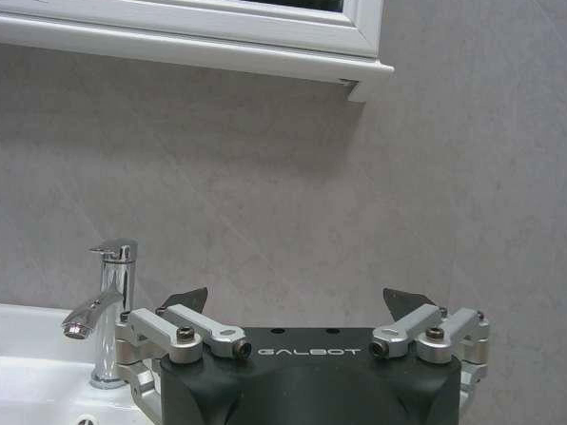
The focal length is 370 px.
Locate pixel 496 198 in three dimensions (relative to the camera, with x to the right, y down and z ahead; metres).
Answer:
(0.338, -0.023, 0.589)

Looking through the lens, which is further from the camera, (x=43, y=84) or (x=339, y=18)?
(x=43, y=84)

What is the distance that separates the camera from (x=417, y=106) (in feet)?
1.903

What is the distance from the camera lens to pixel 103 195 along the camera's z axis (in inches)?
21.90

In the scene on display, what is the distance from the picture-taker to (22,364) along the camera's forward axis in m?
0.508

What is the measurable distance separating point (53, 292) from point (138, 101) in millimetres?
318

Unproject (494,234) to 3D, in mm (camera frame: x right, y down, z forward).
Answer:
(335, 35, 589)

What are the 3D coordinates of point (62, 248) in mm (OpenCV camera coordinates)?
(-335, 55, 554)

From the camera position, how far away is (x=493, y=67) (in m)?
0.586

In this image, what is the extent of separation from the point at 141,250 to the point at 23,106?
0.923ft

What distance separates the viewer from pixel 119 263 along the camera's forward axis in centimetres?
46.9

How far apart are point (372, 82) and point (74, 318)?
17.78 inches

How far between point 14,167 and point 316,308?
19.95 inches

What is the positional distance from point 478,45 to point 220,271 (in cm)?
53.9

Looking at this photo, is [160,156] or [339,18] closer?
[339,18]

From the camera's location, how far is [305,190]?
1.876ft

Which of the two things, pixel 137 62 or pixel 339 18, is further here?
pixel 137 62

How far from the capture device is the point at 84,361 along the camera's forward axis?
0.526 metres

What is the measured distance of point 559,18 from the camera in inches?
23.23

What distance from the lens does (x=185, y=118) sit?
561 millimetres

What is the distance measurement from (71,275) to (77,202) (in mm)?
112
